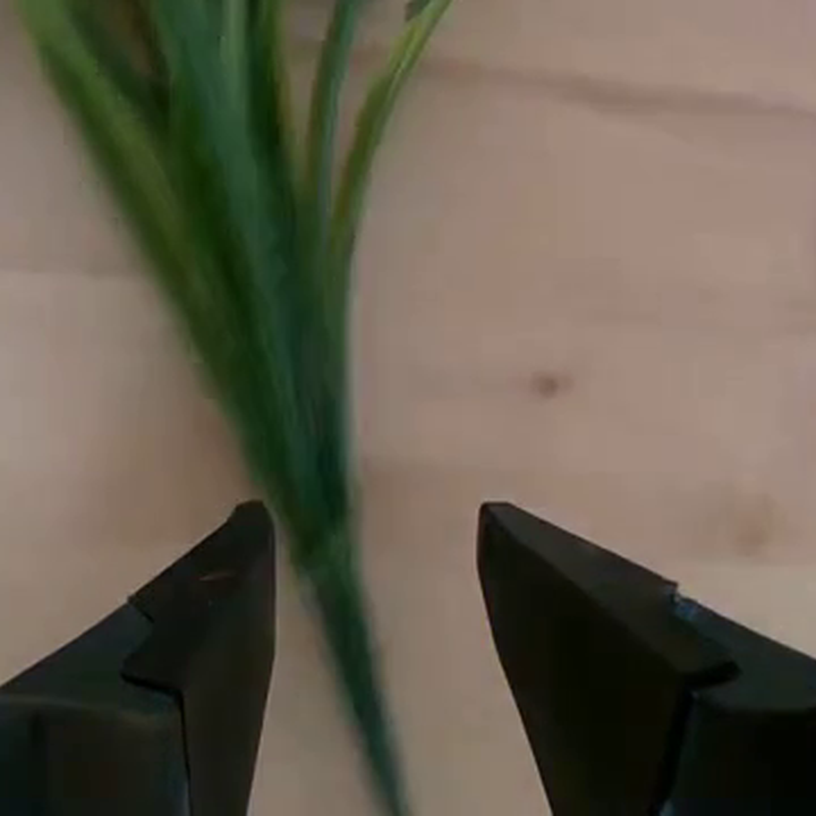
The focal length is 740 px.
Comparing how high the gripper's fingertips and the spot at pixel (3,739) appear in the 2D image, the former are higher.
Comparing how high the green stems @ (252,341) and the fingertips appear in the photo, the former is higher.
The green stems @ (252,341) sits 4 cm from the gripper's fingertips.
